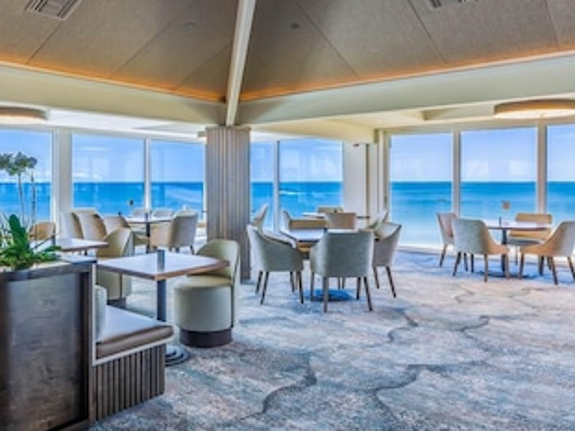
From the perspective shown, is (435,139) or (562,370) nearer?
(562,370)

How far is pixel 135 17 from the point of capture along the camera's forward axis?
17.5 feet

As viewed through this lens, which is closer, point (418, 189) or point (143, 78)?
point (143, 78)

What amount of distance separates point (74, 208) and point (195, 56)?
4649 millimetres

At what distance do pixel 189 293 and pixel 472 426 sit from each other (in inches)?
90.2

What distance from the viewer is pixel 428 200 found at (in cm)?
1475

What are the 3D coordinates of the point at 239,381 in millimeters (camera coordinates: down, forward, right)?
(1178, 3853, -367)

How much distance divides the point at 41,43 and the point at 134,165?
6.13m

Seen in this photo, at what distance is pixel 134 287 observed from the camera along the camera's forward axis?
694cm

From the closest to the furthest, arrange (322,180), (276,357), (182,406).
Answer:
(182,406) → (276,357) → (322,180)

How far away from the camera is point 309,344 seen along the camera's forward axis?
4.77m

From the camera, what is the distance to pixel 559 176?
9.71 metres

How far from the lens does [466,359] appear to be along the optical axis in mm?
4567

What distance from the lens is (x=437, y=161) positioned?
11091mm

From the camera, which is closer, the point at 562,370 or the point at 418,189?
the point at 562,370

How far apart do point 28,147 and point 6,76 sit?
169 inches

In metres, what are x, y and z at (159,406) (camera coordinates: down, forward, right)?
(1.21, 3.39, -0.83)

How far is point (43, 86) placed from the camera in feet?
18.6

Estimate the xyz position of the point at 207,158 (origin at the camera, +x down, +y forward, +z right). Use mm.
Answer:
(-873, 7764, -1219)

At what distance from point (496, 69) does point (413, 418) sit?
3921mm

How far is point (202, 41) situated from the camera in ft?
20.6

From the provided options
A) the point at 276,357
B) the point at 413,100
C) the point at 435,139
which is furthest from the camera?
the point at 435,139

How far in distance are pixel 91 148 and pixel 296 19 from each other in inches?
229
